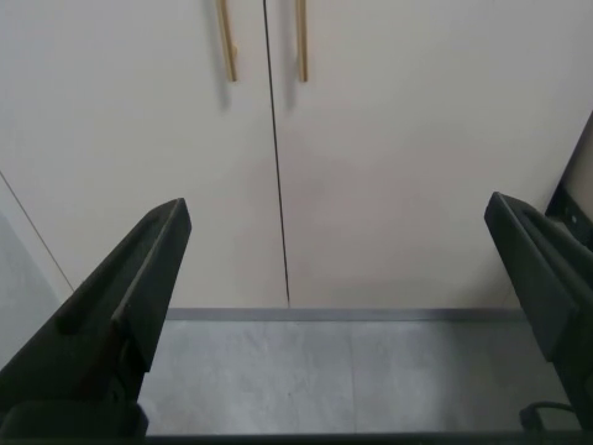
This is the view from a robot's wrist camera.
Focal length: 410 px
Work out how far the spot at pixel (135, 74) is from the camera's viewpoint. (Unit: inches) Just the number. 19
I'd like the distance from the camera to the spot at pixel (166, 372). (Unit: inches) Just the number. 33
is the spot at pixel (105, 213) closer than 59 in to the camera Yes.
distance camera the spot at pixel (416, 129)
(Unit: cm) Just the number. 52
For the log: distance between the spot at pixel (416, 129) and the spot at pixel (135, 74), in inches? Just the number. 14
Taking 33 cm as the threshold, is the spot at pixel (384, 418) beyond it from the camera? Yes.
